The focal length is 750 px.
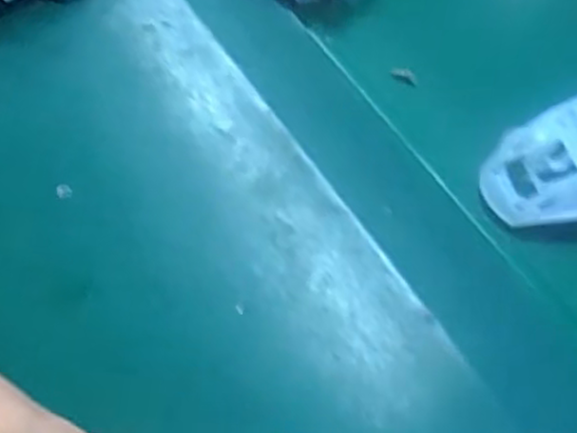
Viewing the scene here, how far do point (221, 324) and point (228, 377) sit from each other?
2.5 centimetres

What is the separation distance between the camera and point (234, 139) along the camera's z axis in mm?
406

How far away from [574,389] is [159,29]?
29.3cm

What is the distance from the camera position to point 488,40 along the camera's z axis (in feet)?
4.114

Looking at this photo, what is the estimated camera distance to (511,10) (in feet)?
3.974

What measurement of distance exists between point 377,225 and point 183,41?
15.9cm

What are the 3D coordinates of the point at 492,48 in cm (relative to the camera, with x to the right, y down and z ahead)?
(33.8, -27.9, 124.5)

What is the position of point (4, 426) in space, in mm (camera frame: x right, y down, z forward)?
(-97, 71, 258)

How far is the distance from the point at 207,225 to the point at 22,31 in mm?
173

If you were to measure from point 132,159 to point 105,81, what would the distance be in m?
0.057

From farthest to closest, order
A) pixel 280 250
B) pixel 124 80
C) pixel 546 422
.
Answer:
1. pixel 124 80
2. pixel 280 250
3. pixel 546 422

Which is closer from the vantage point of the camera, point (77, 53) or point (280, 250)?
point (280, 250)

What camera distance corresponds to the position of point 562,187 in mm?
379

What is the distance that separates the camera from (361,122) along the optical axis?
0.425 meters

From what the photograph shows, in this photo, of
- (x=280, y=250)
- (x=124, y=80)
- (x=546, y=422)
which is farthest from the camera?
(x=124, y=80)

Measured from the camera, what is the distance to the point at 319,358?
1.156ft

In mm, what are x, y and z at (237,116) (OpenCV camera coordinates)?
(-28, -55, 413)

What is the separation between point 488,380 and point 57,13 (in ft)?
1.037

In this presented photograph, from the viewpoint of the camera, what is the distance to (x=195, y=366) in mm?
353

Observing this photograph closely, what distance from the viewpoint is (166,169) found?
39.9cm

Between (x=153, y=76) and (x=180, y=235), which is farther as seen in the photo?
(x=153, y=76)

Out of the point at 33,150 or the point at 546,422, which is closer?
the point at 546,422

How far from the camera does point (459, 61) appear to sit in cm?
127.7
